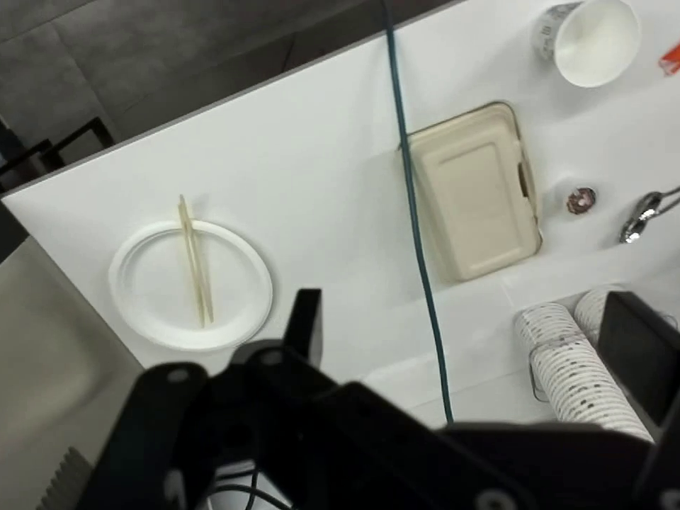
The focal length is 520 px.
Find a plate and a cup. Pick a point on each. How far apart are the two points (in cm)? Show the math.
Plate: at (149, 277), depth ~ 74.7 cm
Cup: at (587, 34), depth ~ 53.0 cm
Gap in the image plane ~ 59.4 cm
Depth gap = 74.7 - 53.0 = 21.7 cm
Total distance = sqrt(gap in the image plane**2 + depth gap**2) = sqrt(59.4**2 + 21.7**2) = 63.2 cm
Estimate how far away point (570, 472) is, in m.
0.085
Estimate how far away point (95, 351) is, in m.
0.742
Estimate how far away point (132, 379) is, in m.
0.799
